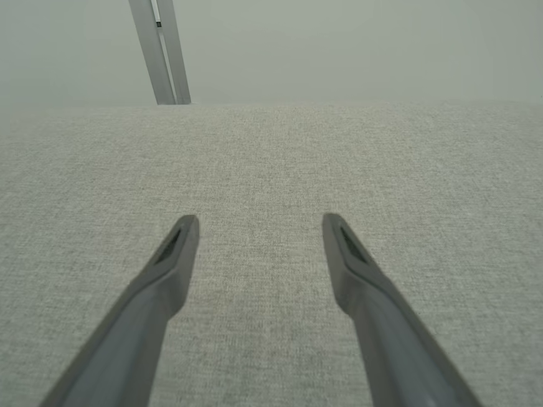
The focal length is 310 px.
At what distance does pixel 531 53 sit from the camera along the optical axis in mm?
583

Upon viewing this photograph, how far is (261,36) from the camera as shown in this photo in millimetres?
566

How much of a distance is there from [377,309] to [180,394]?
3.40 inches

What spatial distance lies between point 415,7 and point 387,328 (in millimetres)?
632

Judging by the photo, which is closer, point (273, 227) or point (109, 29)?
point (273, 227)

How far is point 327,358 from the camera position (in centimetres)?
12.6

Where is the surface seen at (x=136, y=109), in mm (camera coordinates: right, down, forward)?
(-154, -106, 337)

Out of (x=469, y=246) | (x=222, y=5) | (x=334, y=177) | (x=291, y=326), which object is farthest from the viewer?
(x=222, y=5)

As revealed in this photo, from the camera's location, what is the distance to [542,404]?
0.115 metres

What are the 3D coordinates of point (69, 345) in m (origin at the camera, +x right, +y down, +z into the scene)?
(-0.088, 0.062, 0.127)

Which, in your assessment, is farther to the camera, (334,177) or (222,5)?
(222,5)

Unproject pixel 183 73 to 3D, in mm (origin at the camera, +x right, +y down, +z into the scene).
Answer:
(-179, -266, 611)

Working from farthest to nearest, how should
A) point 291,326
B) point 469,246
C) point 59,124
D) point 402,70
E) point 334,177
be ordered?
point 402,70 > point 59,124 > point 334,177 > point 469,246 > point 291,326

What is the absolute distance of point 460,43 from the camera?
57.4cm

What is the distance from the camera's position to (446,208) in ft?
0.633

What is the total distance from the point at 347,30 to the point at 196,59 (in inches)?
11.38

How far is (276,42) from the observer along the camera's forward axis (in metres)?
0.573

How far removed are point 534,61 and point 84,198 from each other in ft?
2.562

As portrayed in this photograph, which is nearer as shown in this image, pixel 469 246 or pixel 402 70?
pixel 469 246

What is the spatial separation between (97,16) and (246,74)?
0.983 ft

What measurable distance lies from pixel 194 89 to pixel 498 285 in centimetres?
61.6

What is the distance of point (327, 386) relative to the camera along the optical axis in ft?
0.391

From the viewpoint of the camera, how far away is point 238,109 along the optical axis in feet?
1.020
